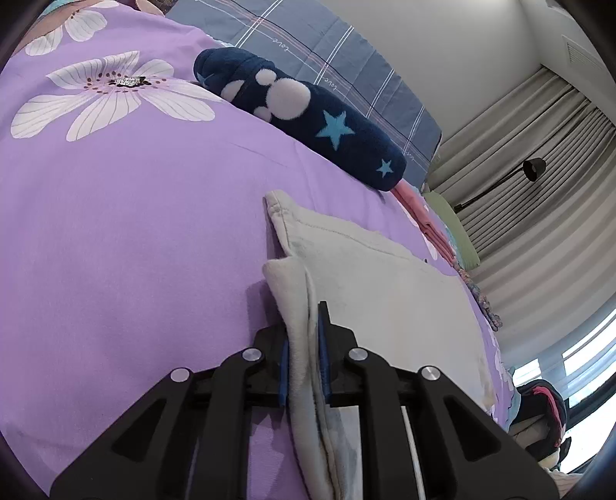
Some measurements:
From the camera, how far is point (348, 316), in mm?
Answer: Roughly 140 millimeters
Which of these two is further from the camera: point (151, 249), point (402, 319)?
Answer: Point (402, 319)
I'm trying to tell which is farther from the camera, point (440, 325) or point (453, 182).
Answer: Point (453, 182)
